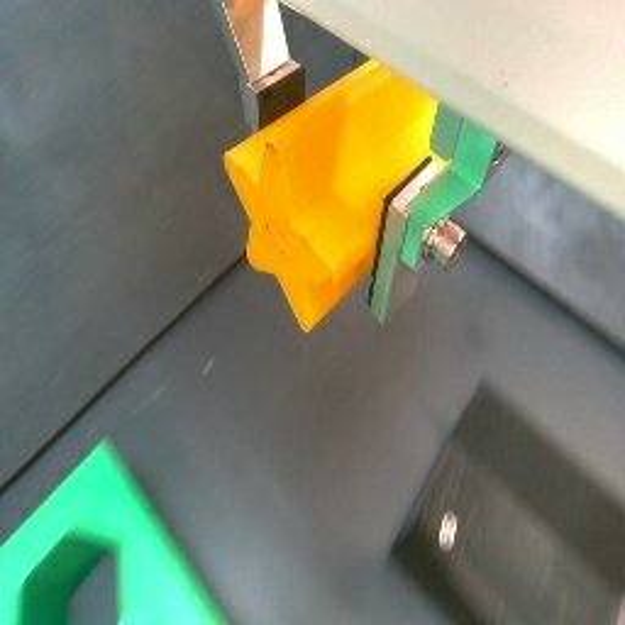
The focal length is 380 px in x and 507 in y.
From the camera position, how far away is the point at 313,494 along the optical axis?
0.26m

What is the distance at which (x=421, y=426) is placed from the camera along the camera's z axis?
0.935 ft

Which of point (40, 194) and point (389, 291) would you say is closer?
point (389, 291)

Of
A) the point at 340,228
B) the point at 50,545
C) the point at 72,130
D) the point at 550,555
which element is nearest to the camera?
the point at 340,228

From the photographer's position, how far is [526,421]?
0.818ft

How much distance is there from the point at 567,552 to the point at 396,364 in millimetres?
142

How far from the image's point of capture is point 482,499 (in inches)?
10.07

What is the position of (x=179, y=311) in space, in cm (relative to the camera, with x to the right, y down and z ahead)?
(-10.3, -0.2, 31.4)

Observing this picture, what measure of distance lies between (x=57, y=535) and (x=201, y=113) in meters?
0.25

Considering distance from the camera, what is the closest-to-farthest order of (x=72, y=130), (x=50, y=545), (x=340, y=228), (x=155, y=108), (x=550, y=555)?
(x=340, y=228) < (x=50, y=545) < (x=550, y=555) < (x=72, y=130) < (x=155, y=108)

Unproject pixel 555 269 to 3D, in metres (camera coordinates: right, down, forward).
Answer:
(0.217, -0.030, 0.329)

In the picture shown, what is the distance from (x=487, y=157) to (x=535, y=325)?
0.929 feet

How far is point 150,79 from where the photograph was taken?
0.956 ft

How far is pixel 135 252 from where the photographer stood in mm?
291

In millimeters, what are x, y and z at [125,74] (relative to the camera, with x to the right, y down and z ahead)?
(-133, -134, 282)

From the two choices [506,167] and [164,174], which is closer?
[164,174]

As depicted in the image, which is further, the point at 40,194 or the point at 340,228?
the point at 40,194

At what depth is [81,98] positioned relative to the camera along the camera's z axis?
0.875ft

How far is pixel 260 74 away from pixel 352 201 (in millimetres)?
52

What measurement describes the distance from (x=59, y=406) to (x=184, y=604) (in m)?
0.15

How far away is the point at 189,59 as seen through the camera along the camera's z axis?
307 mm

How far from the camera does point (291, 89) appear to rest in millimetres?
148

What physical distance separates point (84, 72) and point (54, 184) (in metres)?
0.06
